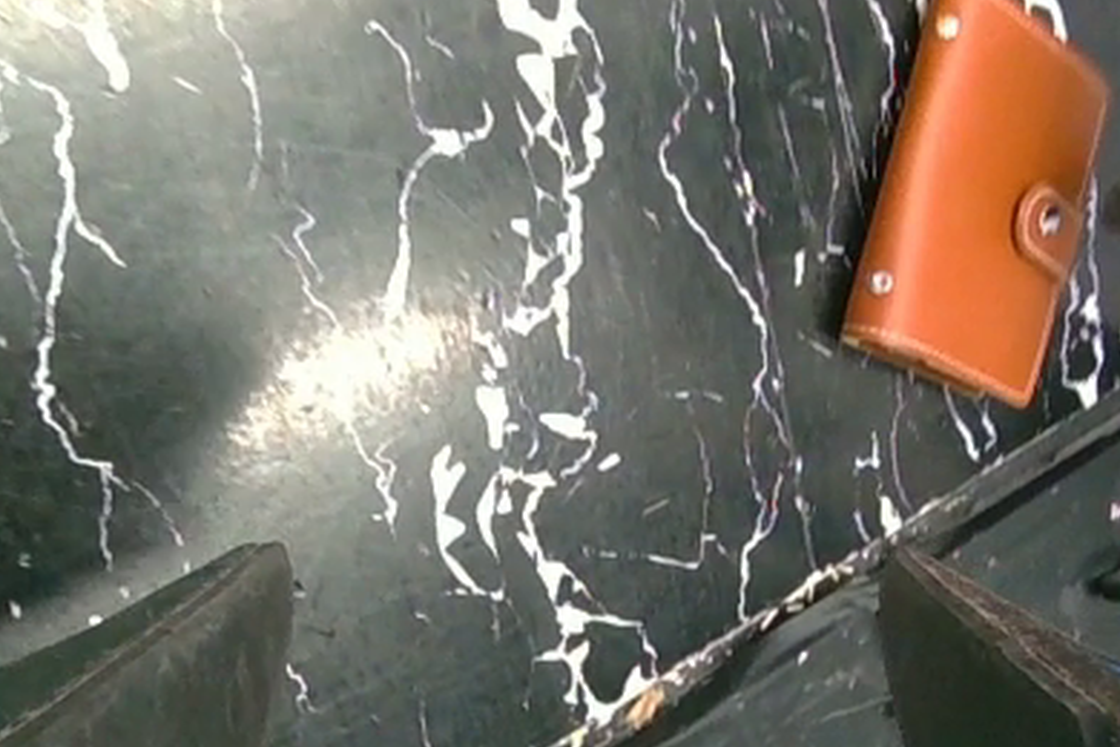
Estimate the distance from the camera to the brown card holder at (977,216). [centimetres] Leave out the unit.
31.6
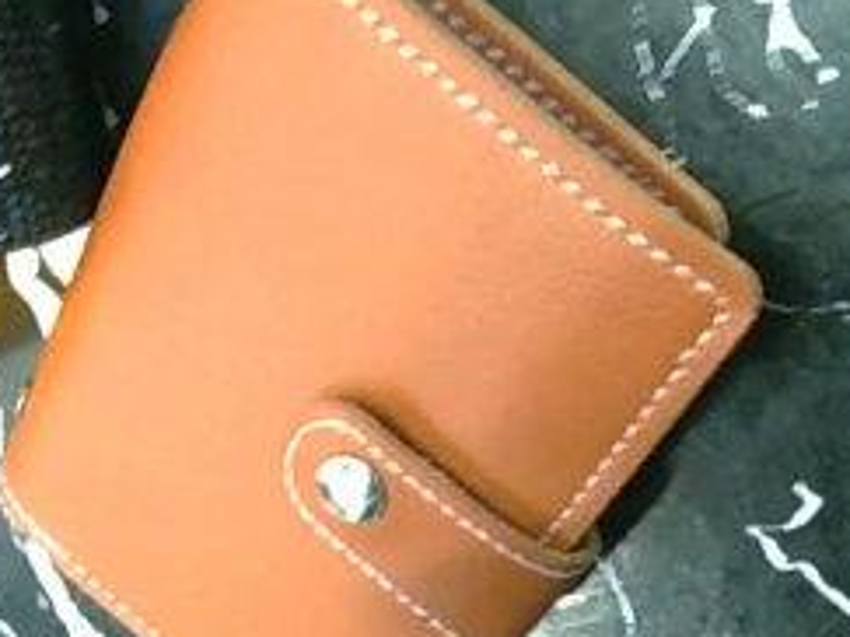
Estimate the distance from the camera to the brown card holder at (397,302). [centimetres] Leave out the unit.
16.3
